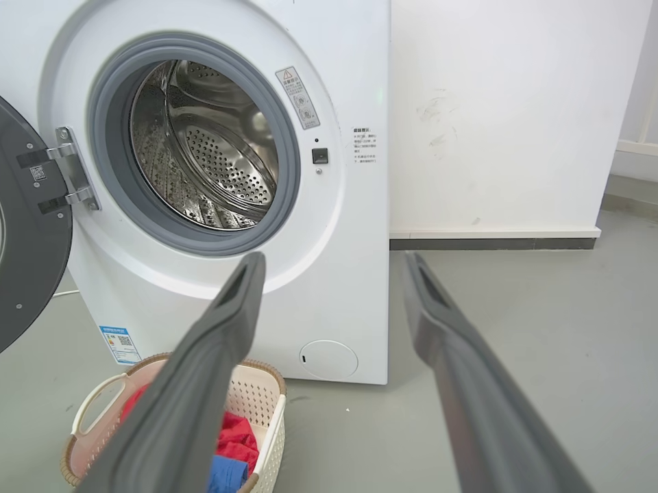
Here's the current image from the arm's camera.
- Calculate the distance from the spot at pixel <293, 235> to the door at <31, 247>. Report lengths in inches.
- 15.8 inches.
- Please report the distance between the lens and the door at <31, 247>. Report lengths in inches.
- 19.7 inches.
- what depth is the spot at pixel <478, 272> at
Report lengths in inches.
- 40.3 inches.
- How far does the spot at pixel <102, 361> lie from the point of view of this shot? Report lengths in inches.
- 32.3 inches.
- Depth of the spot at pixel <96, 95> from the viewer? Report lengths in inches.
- 19.2 inches.
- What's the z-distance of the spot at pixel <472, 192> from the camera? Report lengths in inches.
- 41.5 inches.
